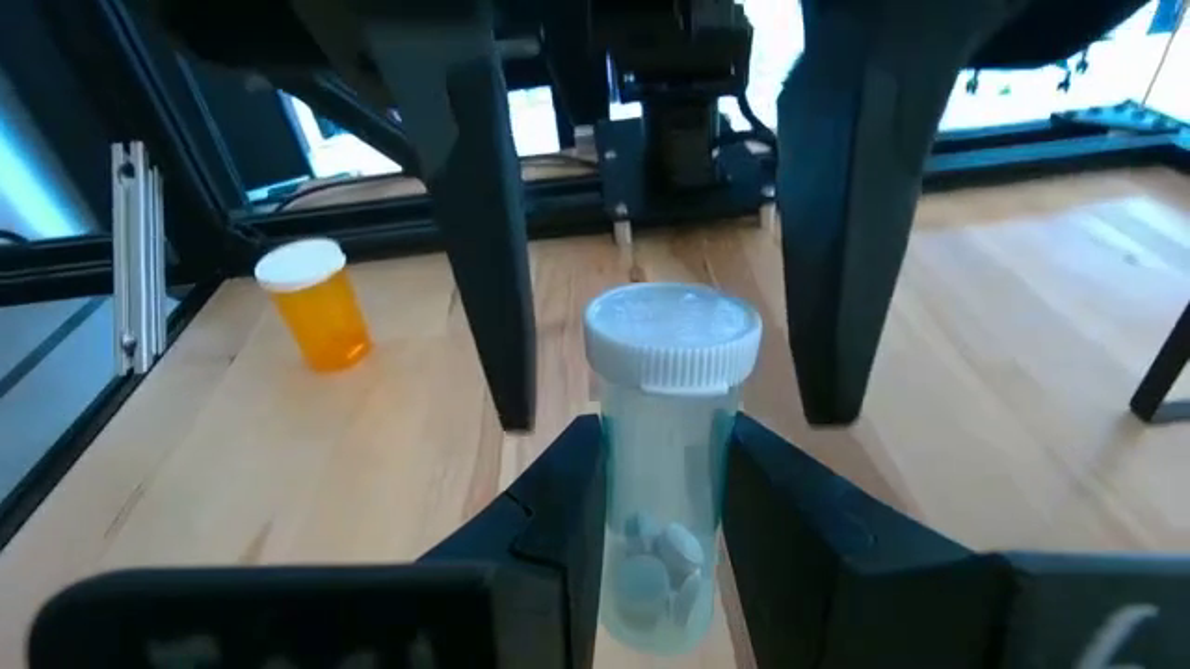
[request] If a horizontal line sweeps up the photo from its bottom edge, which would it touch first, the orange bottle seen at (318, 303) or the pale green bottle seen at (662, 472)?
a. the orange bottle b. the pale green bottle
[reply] b
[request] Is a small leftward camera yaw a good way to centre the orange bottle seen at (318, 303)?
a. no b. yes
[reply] b
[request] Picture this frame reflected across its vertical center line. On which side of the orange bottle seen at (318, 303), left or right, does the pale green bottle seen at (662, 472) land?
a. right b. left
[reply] b
